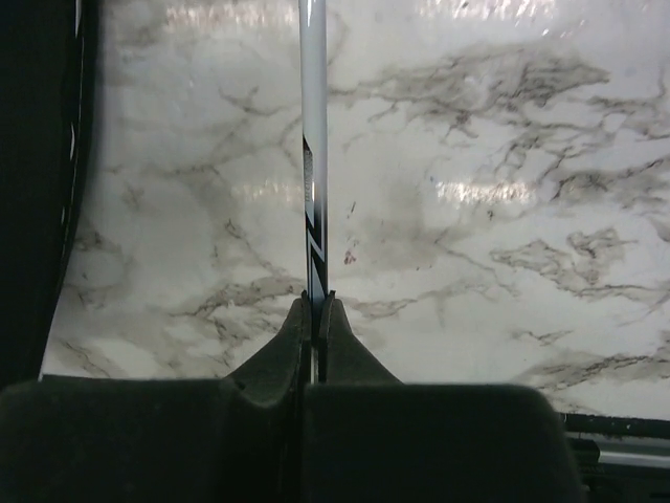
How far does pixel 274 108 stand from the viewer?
0.21 meters

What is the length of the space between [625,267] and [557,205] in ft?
0.18

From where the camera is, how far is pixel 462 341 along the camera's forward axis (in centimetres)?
25.7

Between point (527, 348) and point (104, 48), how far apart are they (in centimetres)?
29.0

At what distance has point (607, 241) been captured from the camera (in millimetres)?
221

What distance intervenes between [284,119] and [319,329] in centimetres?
13.5

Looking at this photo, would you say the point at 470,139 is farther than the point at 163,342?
No

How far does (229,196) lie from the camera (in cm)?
23.1

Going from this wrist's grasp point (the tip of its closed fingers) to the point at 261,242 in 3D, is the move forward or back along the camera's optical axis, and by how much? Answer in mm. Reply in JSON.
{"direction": "forward", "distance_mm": 92}

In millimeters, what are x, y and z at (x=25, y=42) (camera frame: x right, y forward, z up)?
(-147, 191, 99)

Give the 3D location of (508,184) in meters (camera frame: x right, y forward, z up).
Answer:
(0.089, 0.213, 0.036)

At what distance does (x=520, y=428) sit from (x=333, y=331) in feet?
0.26

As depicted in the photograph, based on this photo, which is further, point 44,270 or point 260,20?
point 44,270

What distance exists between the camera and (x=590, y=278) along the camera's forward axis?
0.757 ft

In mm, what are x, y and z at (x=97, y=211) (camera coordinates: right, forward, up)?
(-143, 242, 25)

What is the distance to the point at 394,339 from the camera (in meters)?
0.26

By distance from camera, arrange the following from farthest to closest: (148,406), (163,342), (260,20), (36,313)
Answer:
1. (163,342)
2. (36,313)
3. (260,20)
4. (148,406)

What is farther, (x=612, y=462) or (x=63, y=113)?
(x=612, y=462)

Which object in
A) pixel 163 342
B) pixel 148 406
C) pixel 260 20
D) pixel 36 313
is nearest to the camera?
pixel 148 406

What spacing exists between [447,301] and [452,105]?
0.11 meters

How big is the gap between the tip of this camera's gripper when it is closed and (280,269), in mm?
103

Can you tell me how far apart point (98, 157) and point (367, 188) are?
15.1 centimetres

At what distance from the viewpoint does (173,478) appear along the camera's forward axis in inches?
1.17

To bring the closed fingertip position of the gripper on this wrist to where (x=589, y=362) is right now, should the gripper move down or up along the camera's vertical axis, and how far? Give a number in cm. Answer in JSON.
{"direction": "down", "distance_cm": 4.8}

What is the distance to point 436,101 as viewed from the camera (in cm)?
19.9

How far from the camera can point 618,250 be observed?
22.2 centimetres

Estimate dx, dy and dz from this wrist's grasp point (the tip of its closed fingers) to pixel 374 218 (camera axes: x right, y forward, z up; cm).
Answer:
(2.6, 7.9, 3.9)
